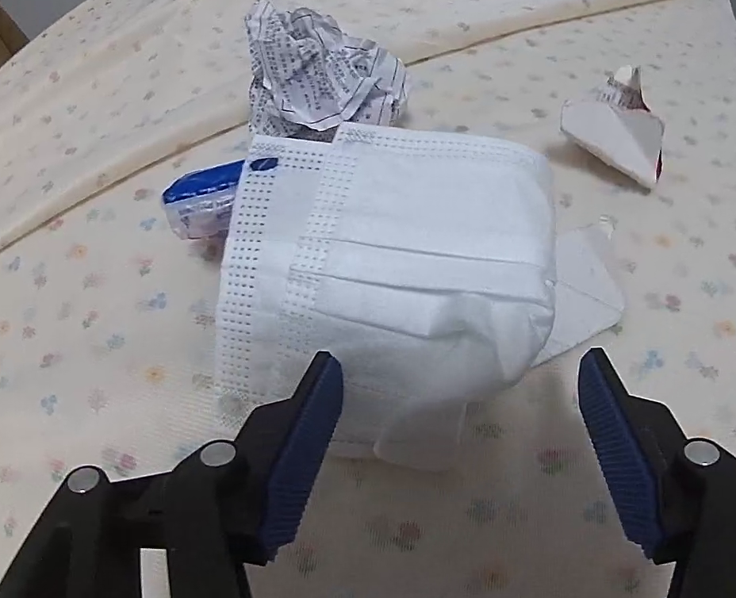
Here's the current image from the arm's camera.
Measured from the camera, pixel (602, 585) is 107 mm away.
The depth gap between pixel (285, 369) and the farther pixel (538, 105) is 108 mm.
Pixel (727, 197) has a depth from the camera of 186 mm.
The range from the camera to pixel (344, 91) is 185 mm.
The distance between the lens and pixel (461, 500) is 126 mm.
